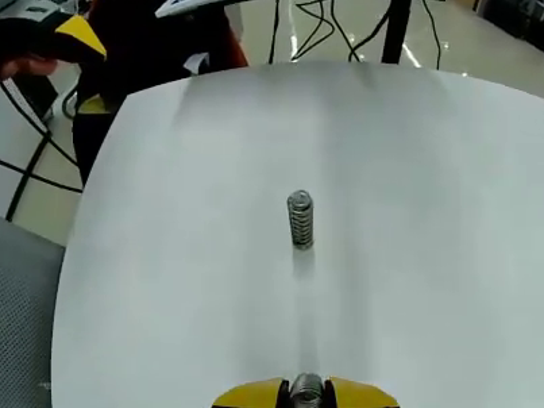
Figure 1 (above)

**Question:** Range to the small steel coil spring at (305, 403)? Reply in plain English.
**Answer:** It's about 8.9 centimeters away.

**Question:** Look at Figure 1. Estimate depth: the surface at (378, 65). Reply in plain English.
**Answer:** I'd say 35.3 centimeters.

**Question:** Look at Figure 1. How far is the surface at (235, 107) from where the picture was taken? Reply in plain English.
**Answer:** It's about 31.7 centimeters away.

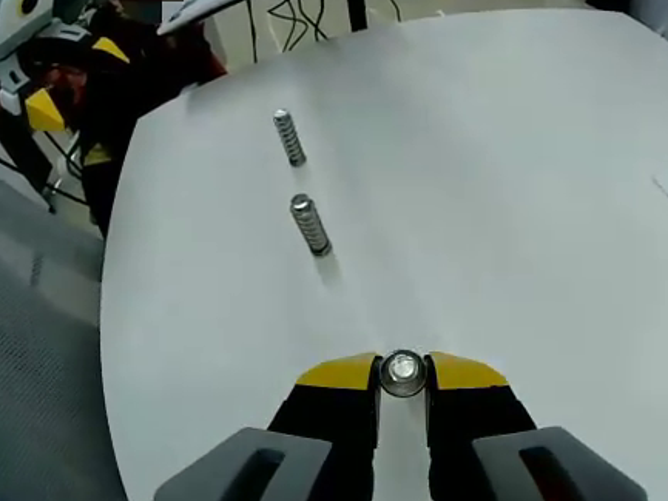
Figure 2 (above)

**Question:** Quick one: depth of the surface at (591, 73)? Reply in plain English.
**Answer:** 30.6 centimeters or so.

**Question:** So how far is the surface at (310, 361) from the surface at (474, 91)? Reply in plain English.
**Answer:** Looks like 32.4 centimeters.

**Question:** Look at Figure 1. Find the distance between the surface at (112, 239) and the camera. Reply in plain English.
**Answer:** Close to 23.8 centimeters.

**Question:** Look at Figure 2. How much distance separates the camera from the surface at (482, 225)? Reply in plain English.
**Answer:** 22.8 centimeters from the camera.

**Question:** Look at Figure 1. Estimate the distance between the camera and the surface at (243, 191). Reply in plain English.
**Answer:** Somewhere near 24.7 centimeters.

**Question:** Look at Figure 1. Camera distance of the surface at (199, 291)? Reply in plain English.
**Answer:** It's 20.2 centimeters away.

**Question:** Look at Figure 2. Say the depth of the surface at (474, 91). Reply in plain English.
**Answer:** The camera is 31.3 centimeters from the surface at (474, 91).

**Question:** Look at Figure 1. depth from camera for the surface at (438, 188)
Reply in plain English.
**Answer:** Looks like 23.0 centimeters.

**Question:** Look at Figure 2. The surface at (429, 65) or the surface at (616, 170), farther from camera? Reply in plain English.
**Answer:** The surface at (429, 65).

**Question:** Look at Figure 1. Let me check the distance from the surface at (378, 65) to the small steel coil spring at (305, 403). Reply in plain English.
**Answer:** approx 40.5 centimeters

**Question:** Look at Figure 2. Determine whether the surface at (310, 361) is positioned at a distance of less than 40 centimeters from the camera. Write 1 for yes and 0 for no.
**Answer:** 1

